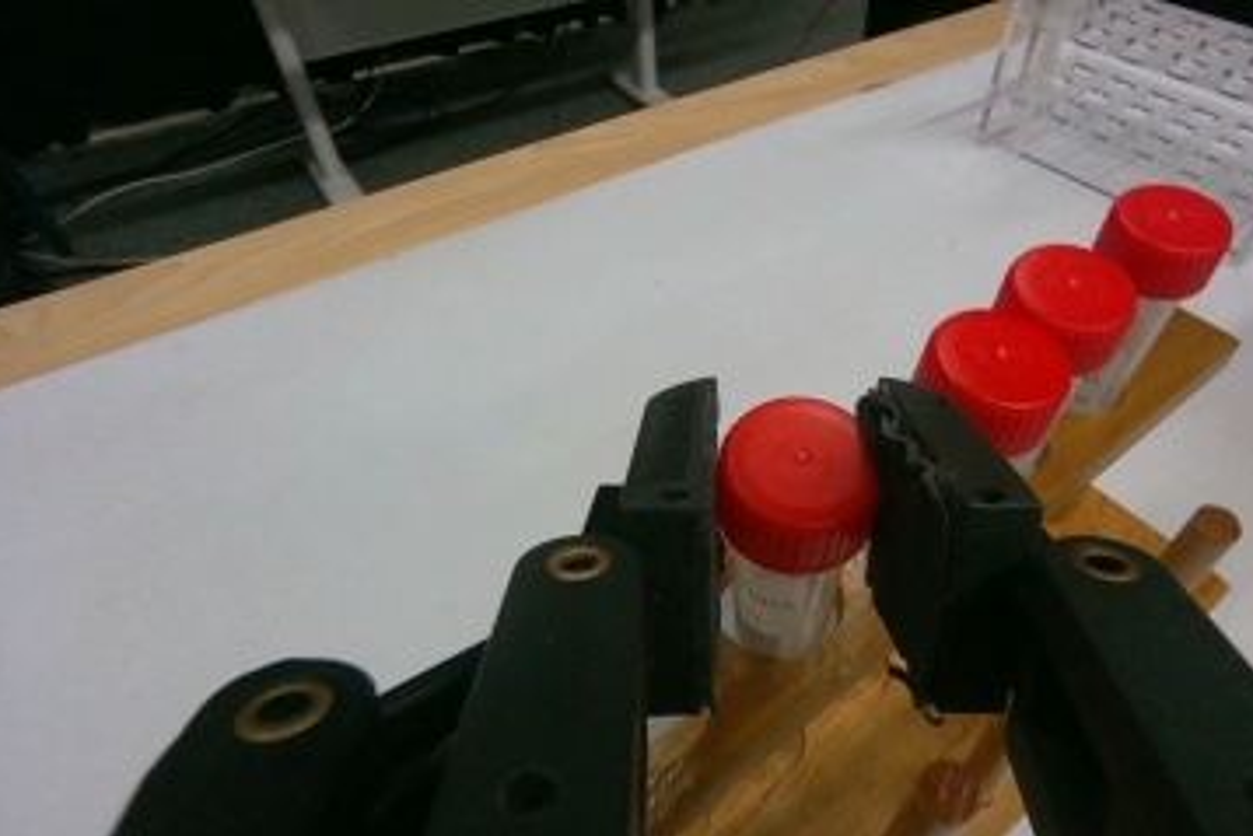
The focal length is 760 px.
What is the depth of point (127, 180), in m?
1.558
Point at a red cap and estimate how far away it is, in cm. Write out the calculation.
Position in the image: (799, 487)
Endpoints: (798, 400), (798, 571)
Size in the image = 571 - 400 = 171 px
Physical size ≈ 1.9 cm
Depth = focal length * physical size / size in the image = 760 * 1.9 / 171 = 8.4 cm
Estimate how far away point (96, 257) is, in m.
1.379
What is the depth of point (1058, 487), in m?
0.148
